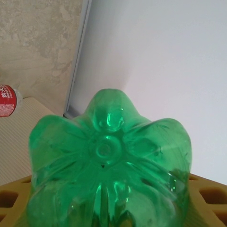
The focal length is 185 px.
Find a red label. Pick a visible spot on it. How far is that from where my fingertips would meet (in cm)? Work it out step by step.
Where the fingertips would meet: at (107, 179), depth ≈ 9.4 cm
Red label: at (5, 100), depth ≈ 31.7 cm
Forward = object depth - fingertip depth = 31.7 - 9.4 = 22.3 cm
Right of the fingertips ≈ -17.5 cm
Down from the fingertips ≈ -5.5 cm
Distance = sqrt(forward^2 + right^2 + down^2) = sqrt(22.3^2 + (-17.5)^2 + (-5.5)^2) = 28.9 cm
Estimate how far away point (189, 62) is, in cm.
44.9
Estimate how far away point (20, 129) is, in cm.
41.9
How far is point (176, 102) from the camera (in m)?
0.540
